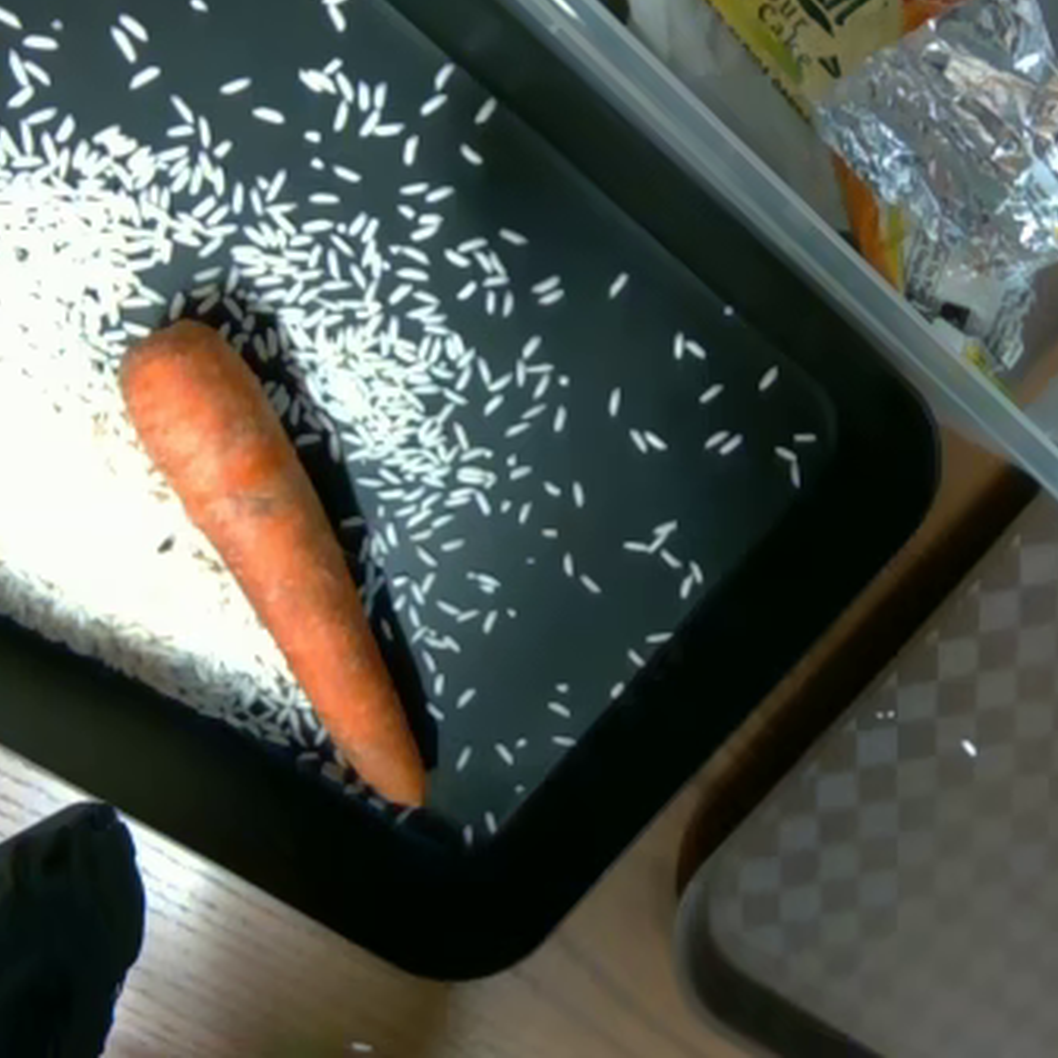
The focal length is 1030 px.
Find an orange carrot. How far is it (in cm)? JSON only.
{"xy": [199, 410], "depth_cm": 21.8}
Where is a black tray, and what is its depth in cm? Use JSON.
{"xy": [451, 905], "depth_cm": 28.3}
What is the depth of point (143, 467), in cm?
24.5
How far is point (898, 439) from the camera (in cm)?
25.9
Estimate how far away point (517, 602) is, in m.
0.27
